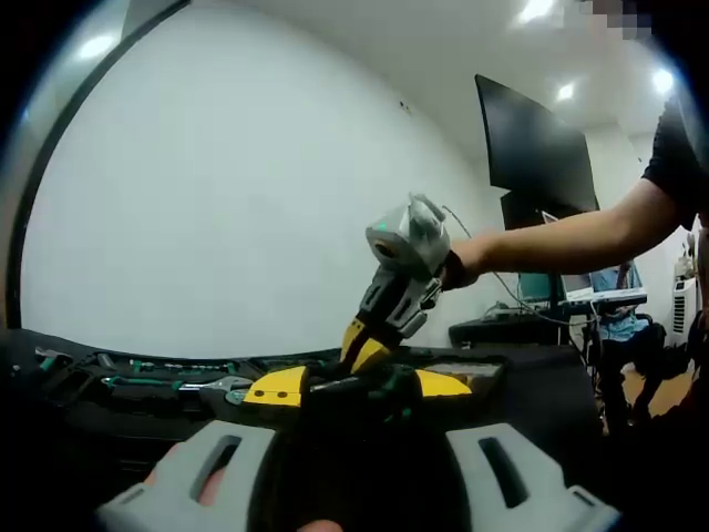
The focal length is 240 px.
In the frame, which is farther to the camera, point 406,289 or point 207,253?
point 207,253

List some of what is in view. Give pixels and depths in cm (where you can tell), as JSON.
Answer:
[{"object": "white wall", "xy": [223, 201], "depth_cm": 56.1}, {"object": "dark screen", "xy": [532, 150], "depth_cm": 47.4}, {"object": "low dark band", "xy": [133, 388]}]

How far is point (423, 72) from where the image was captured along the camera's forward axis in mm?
1279

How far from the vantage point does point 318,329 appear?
723mm

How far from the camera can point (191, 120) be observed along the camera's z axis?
18.54 inches

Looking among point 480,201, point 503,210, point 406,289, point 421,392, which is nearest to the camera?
point 421,392

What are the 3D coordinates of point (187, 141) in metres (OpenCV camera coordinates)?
(-0.501, -0.363, 0.473)

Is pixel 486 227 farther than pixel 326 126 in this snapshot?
Yes

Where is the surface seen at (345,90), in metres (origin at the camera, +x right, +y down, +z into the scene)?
(-0.079, -0.937, 0.997)

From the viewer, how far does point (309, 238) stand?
0.75 metres

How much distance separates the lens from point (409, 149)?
129.2 centimetres

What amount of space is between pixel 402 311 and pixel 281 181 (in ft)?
2.09

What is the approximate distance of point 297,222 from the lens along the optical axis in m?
0.73

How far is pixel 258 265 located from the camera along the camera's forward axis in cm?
61.8

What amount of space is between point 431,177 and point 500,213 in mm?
1639

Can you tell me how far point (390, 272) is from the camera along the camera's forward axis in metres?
0.28

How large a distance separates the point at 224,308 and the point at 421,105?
200.1cm

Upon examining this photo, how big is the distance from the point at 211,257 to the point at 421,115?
1.78 metres
